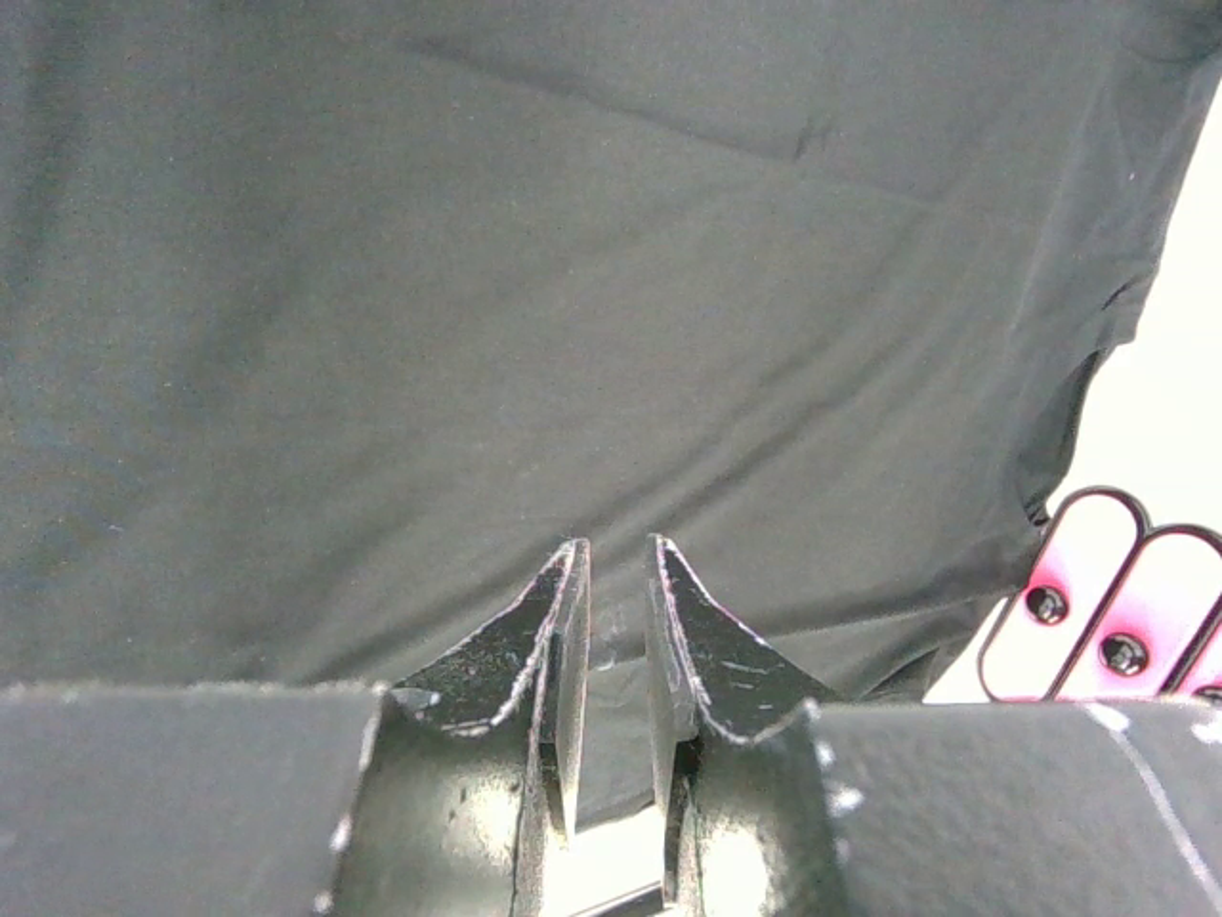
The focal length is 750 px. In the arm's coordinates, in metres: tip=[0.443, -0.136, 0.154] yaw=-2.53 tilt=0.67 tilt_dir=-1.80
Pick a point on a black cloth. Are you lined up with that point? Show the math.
Black cloth: pixel (405, 295)
Where the gripper would land if it went straight down: (409, 365)
Gap right in the image ≈ 0.002 m
Gap up in the image ≈ 0.024 m
Image right, in the arm's axes = (cos(yaw), sin(yaw)) = (cos(-2.53), sin(-2.53)) = (-0.819, -0.574)
Image up, in the arm's axes = (-sin(yaw), cos(yaw)) = (0.574, -0.819)
Move = gap right * image right + gap up * image up = 0.002 * (-0.819, -0.574) + 0.024 * (0.574, -0.819) = (0.012, -0.021) m
Goal = tip + move = (0.443, -0.136) + (0.012, -0.021) = (0.455, -0.157) m
Length of the move = sqrt(0.012^2 + (-0.021)^2) = 0.024 m
Lined up (within 0.02 m)? 0.024 >= 0.02, so no
